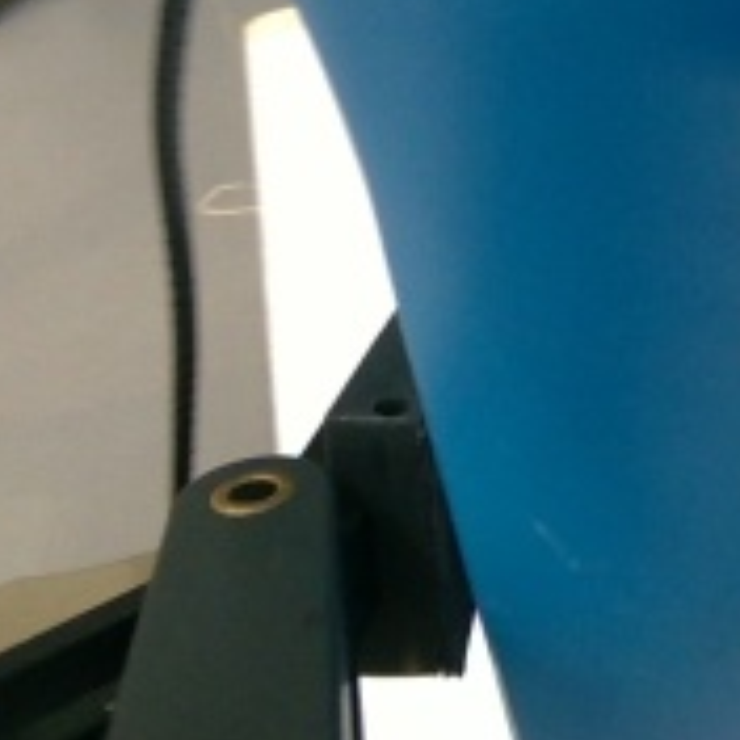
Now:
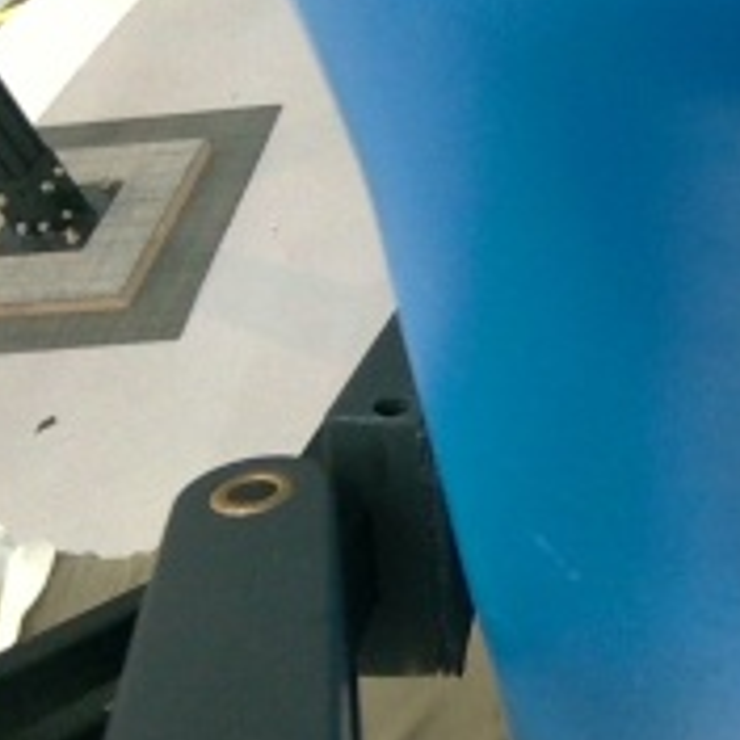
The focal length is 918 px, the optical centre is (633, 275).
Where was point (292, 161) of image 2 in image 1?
out of view
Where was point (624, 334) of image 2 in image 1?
moved
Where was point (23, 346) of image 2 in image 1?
out of view
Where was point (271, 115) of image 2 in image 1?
out of view
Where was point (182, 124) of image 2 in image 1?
out of view
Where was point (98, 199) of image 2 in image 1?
out of view
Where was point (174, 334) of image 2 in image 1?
out of view
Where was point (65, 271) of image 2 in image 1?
out of view
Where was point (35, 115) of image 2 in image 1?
out of view
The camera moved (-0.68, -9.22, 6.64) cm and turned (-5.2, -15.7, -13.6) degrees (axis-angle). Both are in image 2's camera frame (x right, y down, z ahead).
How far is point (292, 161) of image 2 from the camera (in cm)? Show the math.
Same point in image 1: out of view, so can't triangulate
Depth ≈ 160.7 cm
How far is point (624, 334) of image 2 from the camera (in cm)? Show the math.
Same point in image 1: it moved, so can't triangulate
Depth ≈ 4.9 cm
